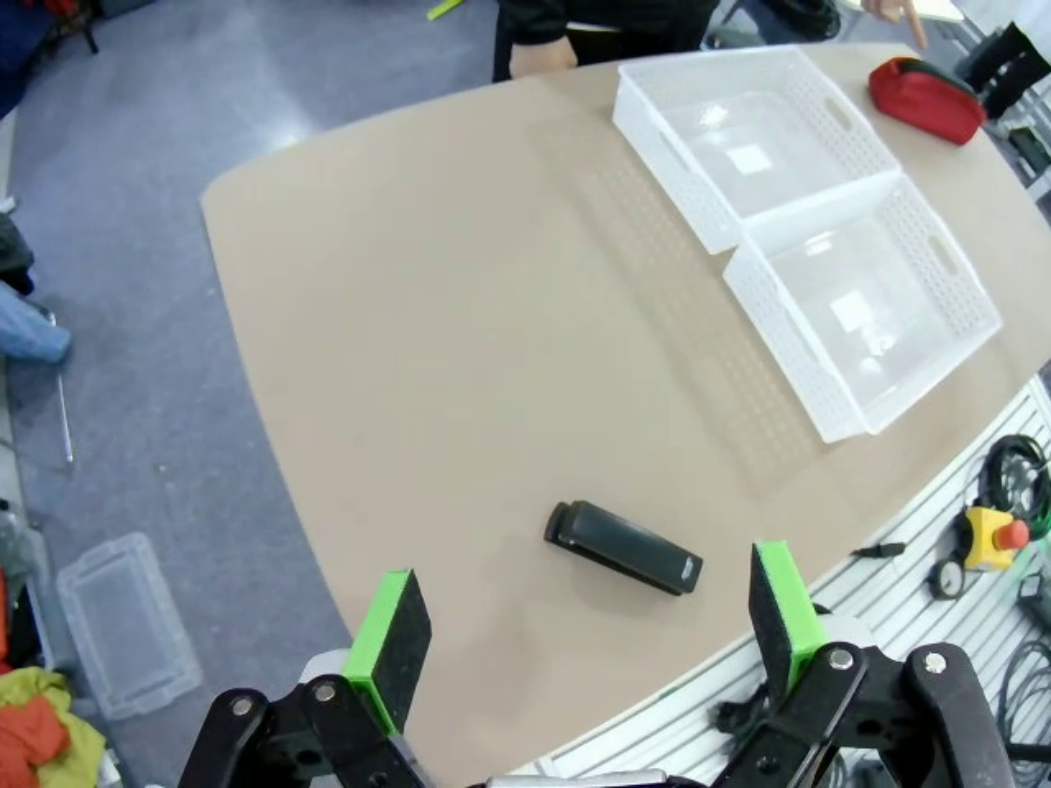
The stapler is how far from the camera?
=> 415 millimeters
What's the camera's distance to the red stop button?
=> 605 millimeters
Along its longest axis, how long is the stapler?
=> 122 millimeters
